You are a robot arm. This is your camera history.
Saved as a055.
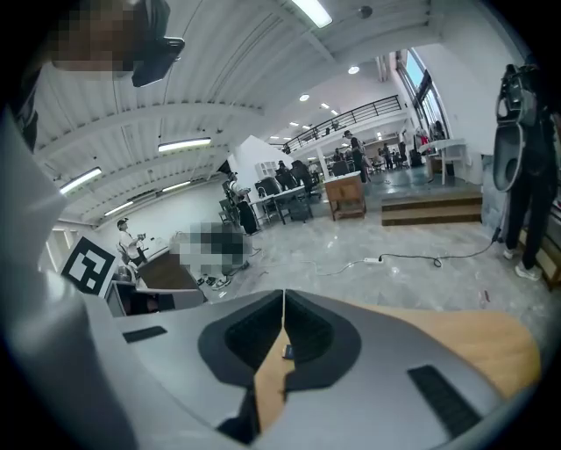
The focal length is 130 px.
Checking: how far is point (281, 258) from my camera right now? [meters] 1.77 m
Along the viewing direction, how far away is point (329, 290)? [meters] 1.01 m
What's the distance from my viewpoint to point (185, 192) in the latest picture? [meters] 4.40 m
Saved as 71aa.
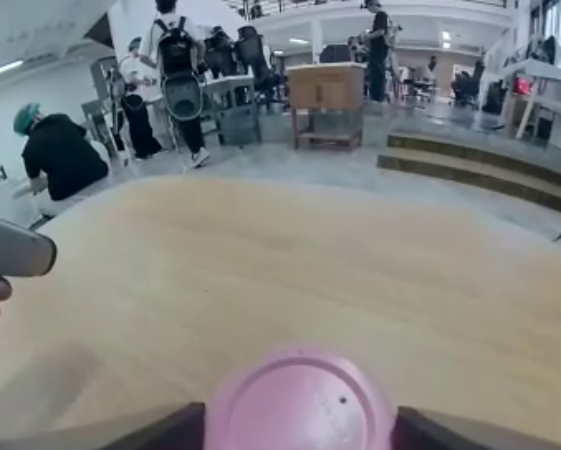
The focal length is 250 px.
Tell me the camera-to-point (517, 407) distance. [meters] 0.08 m
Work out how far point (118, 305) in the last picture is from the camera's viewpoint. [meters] 0.21 m
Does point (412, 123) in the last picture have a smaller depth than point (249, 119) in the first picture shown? yes
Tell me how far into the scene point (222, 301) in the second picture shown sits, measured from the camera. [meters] 0.19 m
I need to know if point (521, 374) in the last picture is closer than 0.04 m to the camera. no
